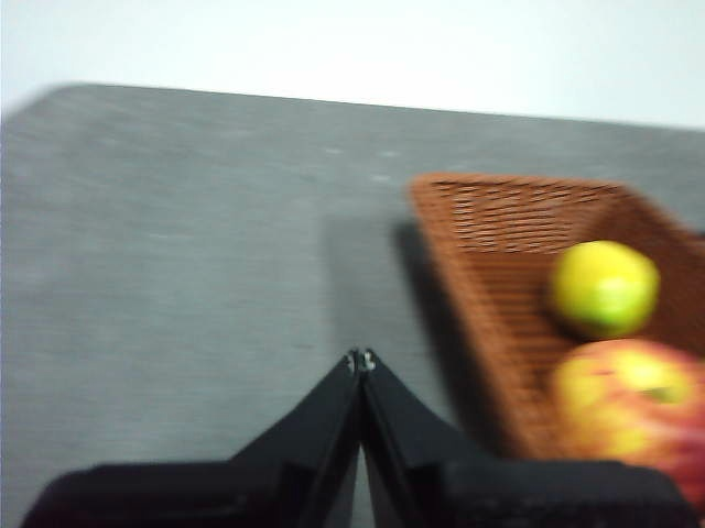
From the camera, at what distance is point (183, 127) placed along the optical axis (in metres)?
0.585

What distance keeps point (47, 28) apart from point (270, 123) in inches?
12.23

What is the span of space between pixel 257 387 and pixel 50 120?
463mm

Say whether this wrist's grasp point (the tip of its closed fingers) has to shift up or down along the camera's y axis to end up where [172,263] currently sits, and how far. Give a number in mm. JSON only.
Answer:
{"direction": "up", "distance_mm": 28}

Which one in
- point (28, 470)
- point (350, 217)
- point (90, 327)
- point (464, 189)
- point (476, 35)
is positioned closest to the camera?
point (28, 470)

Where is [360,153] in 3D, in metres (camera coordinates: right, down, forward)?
(0.000, -0.130, 0.580)

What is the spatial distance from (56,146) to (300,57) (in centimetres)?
34.2

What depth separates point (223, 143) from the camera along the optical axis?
21.86 inches

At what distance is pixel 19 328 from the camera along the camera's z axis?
0.288 metres

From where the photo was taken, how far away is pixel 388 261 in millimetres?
393

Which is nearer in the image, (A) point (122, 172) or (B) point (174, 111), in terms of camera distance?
(A) point (122, 172)

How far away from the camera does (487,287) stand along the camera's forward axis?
36.1 cm

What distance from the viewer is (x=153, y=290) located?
0.330 metres

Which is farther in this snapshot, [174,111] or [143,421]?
[174,111]

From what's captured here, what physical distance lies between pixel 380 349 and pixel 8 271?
0.817 feet

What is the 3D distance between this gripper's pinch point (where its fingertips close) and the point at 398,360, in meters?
0.174

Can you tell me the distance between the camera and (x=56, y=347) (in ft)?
0.918

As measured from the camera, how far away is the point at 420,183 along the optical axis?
1.225 feet

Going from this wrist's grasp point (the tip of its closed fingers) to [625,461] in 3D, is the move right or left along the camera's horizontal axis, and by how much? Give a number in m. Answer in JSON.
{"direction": "right", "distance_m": 0.110}

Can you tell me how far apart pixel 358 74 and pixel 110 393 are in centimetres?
59.0

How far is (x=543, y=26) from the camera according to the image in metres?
0.716

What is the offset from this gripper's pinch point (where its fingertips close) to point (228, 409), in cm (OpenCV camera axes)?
(-6.8, 4.8, 12.5)

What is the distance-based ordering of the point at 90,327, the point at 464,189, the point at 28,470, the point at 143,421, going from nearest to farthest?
the point at 28,470
the point at 143,421
the point at 90,327
the point at 464,189

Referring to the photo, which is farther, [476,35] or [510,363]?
[476,35]

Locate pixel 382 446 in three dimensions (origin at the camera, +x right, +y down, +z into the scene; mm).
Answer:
(4, 33, 91)

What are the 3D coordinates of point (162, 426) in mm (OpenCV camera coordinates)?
(-97, 79, 246)

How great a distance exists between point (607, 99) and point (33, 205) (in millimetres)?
786
